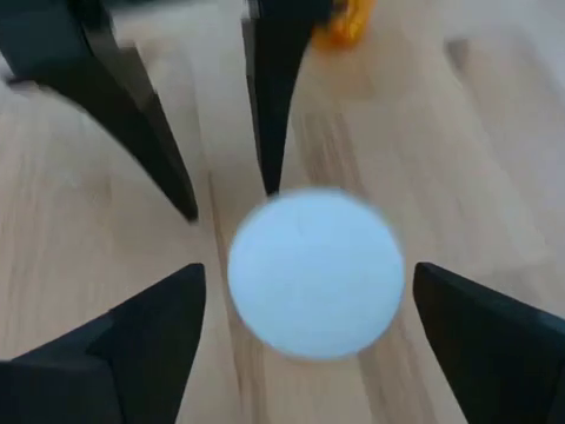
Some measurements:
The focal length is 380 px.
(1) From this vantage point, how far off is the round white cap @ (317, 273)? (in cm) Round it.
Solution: 9 cm
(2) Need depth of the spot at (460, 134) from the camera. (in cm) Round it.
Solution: 19 cm
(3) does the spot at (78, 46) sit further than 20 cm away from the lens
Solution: No
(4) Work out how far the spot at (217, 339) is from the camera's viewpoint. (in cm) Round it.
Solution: 15 cm
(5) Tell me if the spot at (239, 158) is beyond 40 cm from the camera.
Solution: No
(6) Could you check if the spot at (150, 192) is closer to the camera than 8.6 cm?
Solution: No
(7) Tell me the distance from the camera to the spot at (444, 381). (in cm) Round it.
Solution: 14 cm
